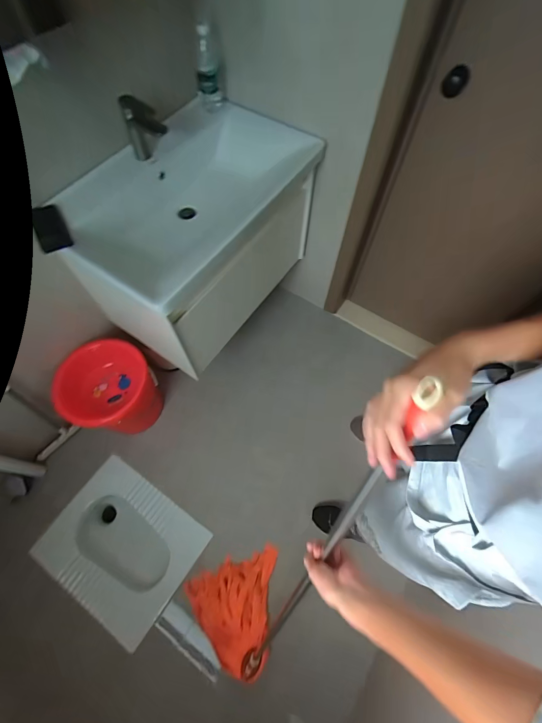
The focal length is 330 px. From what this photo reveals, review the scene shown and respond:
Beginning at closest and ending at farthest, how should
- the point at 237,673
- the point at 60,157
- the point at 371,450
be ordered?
the point at 371,450 < the point at 60,157 < the point at 237,673

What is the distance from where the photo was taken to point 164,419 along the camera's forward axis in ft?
4.924

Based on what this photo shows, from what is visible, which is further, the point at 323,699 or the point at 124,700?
the point at 323,699

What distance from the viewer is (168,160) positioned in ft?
3.309

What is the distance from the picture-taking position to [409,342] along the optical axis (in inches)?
66.23

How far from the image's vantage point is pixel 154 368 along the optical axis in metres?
1.525

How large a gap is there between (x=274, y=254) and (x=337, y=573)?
1.163 meters

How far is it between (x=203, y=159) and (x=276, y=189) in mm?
255

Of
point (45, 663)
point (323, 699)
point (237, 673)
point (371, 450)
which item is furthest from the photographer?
point (323, 699)

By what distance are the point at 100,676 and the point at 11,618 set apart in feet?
1.495

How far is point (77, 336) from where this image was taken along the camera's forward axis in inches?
51.42

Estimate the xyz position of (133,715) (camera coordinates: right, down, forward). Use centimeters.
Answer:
(-56.8, 146.7, 135.5)

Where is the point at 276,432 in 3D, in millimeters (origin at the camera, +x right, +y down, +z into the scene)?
(27, 339, 1564)

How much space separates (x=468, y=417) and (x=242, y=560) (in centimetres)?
116.1

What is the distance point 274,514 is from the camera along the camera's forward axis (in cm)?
140.1

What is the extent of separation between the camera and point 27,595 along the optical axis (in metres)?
1.386

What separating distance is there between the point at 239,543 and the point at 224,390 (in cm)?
65.3

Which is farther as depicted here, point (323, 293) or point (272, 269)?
point (323, 293)

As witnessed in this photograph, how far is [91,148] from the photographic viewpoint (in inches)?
36.21

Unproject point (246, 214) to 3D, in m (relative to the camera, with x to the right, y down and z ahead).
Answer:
(-0.084, -0.508, 1.134)

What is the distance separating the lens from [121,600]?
1.213 meters

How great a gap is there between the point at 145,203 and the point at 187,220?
0.139 metres

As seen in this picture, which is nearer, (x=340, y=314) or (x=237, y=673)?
(x=237, y=673)
